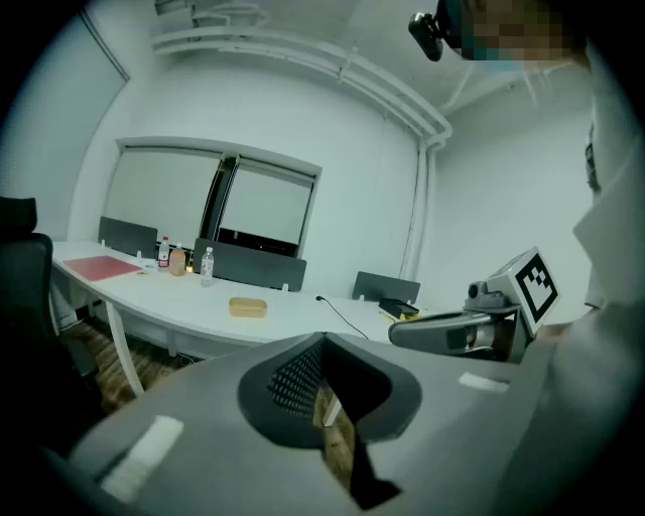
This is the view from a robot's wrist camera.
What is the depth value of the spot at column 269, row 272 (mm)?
I'd say 1023 mm.

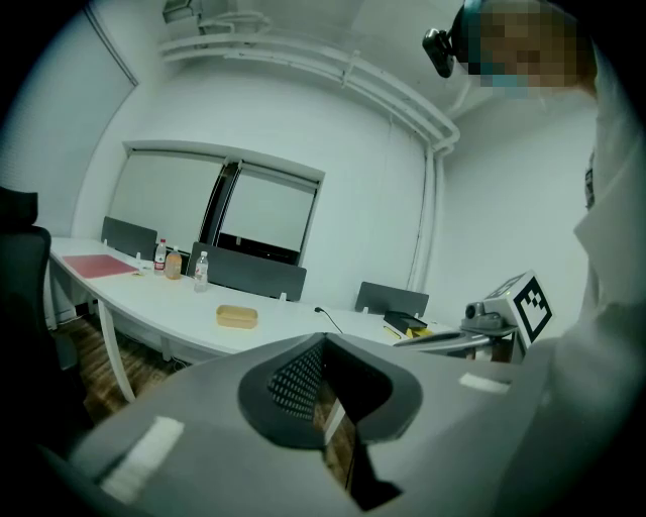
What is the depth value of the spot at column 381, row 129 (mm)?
I'd say 1285 mm.

